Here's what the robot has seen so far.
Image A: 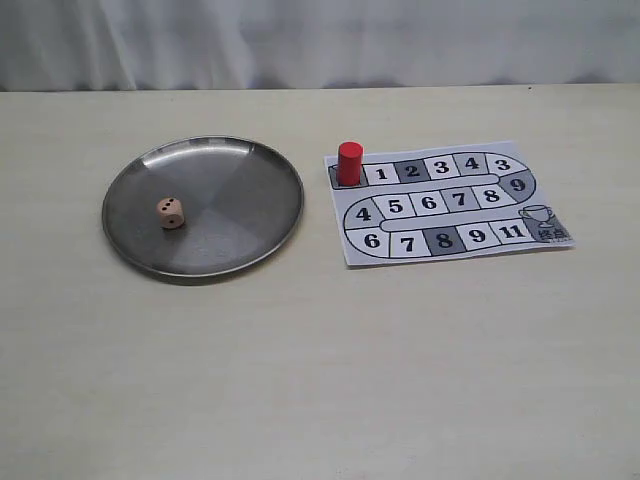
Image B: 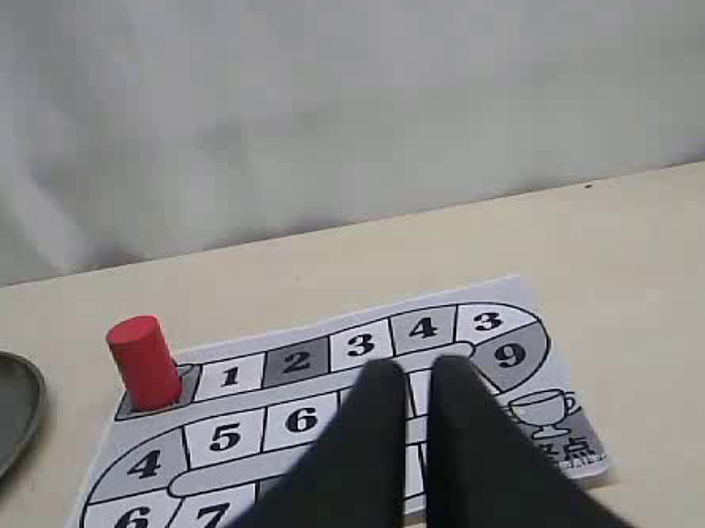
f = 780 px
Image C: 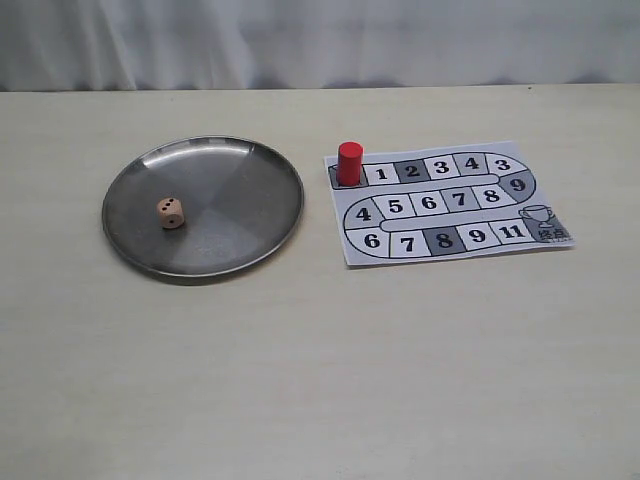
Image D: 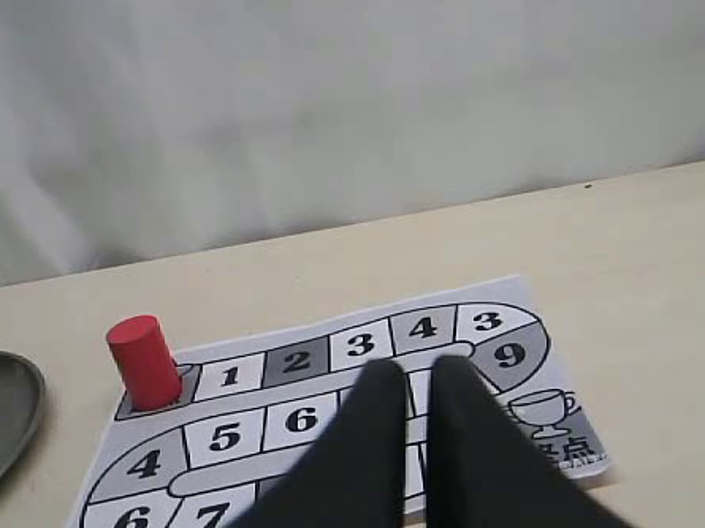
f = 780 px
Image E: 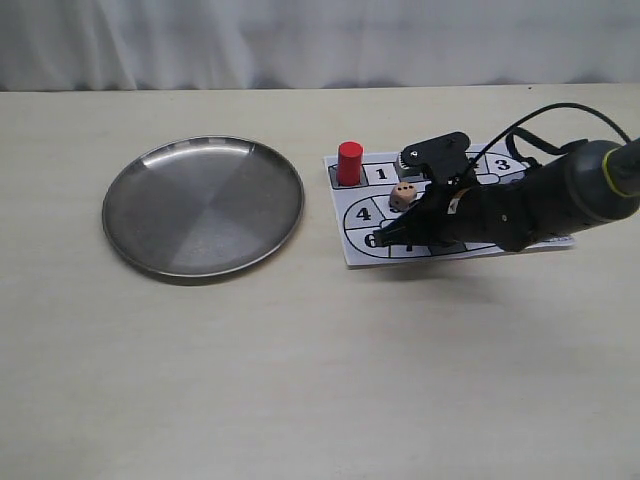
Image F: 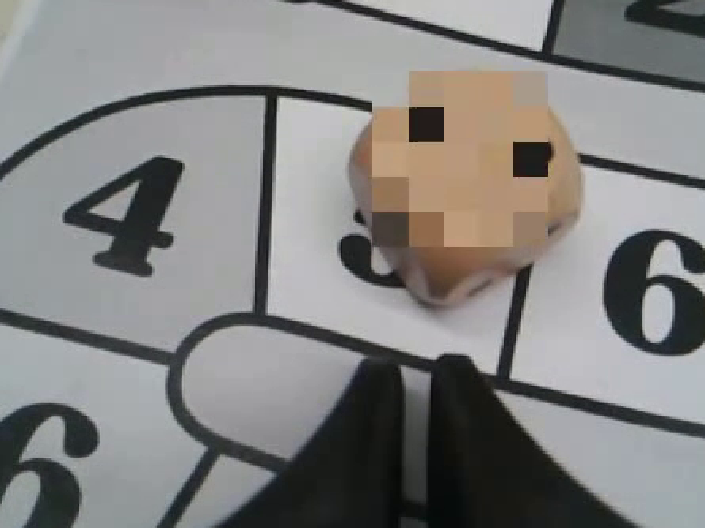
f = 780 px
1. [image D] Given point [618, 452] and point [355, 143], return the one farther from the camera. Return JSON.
{"value": "point [355, 143]"}
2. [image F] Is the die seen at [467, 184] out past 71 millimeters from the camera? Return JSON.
{"value": true}
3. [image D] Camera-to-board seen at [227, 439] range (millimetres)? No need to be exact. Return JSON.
{"value_mm": 487}
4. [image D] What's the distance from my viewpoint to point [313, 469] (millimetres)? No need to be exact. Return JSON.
{"value_mm": 84}
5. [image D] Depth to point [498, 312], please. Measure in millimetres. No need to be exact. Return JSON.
{"value_mm": 542}
